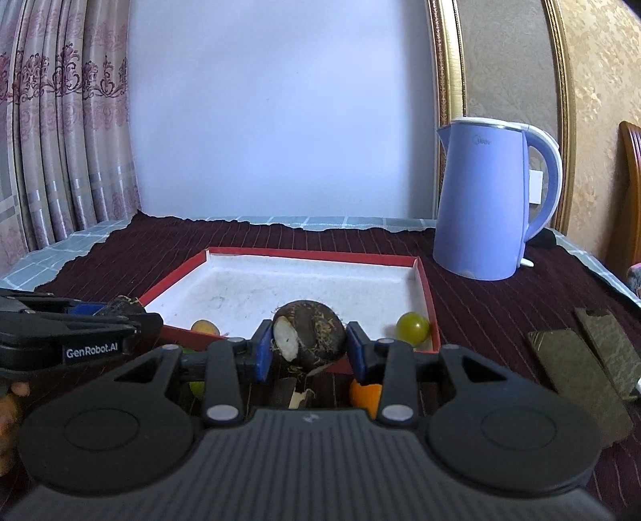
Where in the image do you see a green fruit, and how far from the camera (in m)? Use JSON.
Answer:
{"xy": [413, 329], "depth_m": 0.256}

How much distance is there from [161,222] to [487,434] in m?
0.83

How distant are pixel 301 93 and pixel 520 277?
78.1cm

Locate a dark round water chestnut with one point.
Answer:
(311, 335)

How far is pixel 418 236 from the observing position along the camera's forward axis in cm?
55.5

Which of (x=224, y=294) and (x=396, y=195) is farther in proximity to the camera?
(x=396, y=195)

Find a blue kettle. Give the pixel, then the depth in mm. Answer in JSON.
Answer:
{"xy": [493, 200], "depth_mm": 356}

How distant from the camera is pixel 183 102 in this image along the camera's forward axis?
95.6 centimetres

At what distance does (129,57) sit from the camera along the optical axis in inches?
37.10

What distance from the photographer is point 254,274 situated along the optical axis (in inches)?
16.94

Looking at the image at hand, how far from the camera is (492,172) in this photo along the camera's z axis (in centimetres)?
34.5

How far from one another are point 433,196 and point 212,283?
67.1cm

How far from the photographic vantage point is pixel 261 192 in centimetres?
100.2

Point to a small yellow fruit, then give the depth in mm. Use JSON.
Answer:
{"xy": [205, 328], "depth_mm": 277}

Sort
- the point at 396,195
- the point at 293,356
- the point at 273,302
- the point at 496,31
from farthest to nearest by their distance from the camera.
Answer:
the point at 396,195 > the point at 496,31 > the point at 273,302 > the point at 293,356

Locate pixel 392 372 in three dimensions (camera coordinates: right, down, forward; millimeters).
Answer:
(22, 32, 73)

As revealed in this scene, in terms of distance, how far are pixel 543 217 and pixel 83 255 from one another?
88.2cm

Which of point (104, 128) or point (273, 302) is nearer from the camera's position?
point (273, 302)

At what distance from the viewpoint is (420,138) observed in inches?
30.52

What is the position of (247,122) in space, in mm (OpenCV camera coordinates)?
(-207, -440, 919)

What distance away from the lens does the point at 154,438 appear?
0.145ft
